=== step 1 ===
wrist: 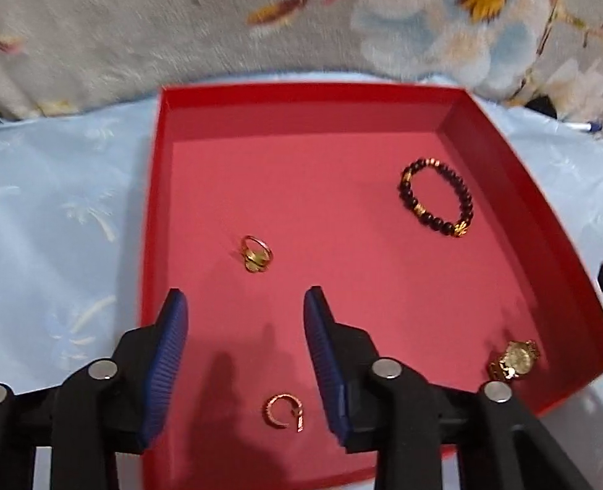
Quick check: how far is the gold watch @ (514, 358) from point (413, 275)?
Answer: Somewhere around 3.2 inches.
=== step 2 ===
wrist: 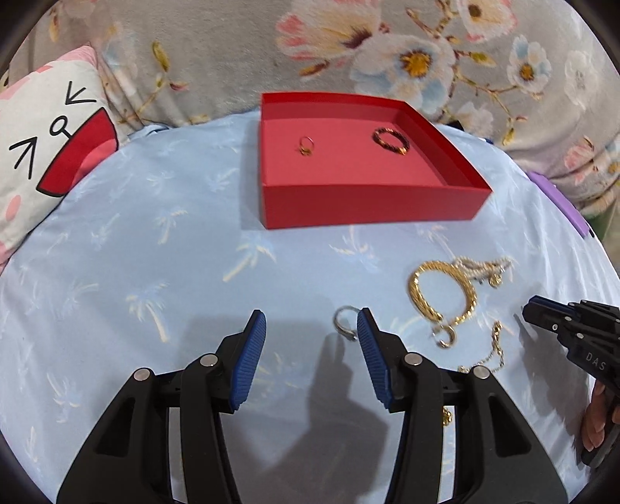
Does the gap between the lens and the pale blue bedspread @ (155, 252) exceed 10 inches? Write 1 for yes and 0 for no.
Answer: 0
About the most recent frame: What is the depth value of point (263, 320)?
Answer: Somewhere near 4.4 inches.
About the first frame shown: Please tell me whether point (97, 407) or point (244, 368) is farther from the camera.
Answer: Looks like point (244, 368).
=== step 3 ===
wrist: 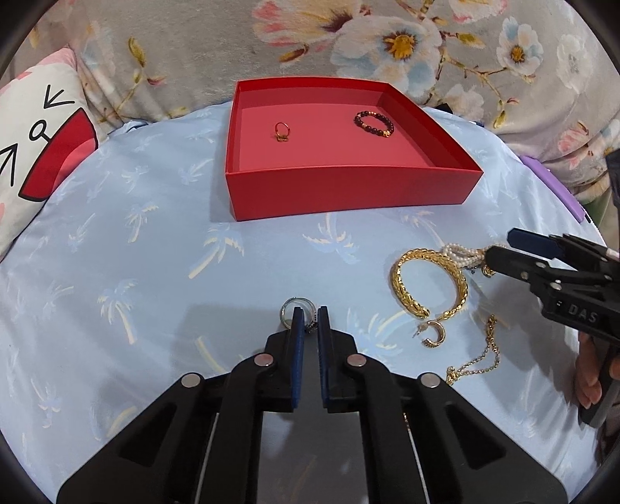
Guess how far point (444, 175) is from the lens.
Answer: It's 7.1 inches away.
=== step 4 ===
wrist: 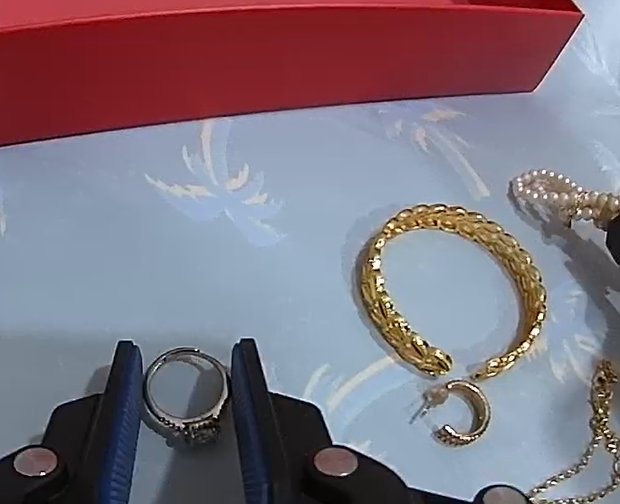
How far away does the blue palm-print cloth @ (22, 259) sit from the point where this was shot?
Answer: The camera is 5.4 inches from the blue palm-print cloth @ (22, 259).
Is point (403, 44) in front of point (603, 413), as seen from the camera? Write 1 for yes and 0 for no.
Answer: 0
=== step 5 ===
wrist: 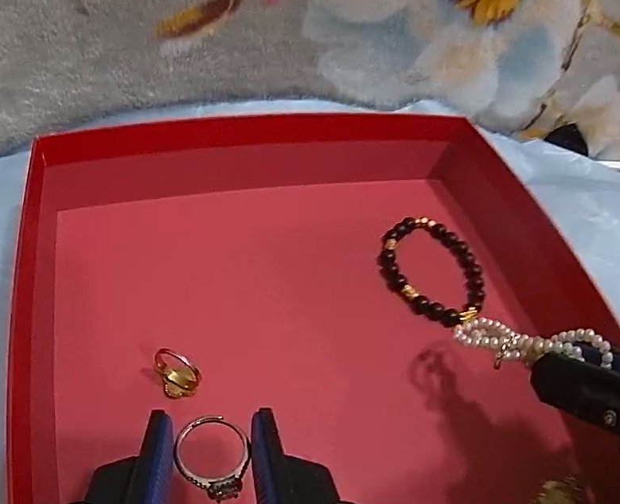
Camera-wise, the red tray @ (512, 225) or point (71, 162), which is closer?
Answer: Point (71, 162) is nearer the lens.
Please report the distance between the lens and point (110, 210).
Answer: Estimated at 9.4 inches.
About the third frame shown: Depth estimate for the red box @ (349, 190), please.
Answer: It's 7.0 inches away.
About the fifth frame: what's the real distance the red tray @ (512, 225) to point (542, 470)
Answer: Straight line: 5.0 inches.
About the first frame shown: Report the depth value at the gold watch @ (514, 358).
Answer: The gold watch @ (514, 358) sits about 7.3 inches away.
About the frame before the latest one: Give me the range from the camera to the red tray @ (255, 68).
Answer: 6.7 inches, roughly.
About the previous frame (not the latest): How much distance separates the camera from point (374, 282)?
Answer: The camera is 6.0 inches from point (374, 282).
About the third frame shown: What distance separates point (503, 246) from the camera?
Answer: That's 7.4 inches.
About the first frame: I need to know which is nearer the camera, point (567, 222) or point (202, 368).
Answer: I'd say point (202, 368).
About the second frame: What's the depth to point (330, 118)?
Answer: I'd say 13.7 inches.
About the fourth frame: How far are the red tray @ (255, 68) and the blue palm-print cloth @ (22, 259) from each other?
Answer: The distance is about 3.7 inches.
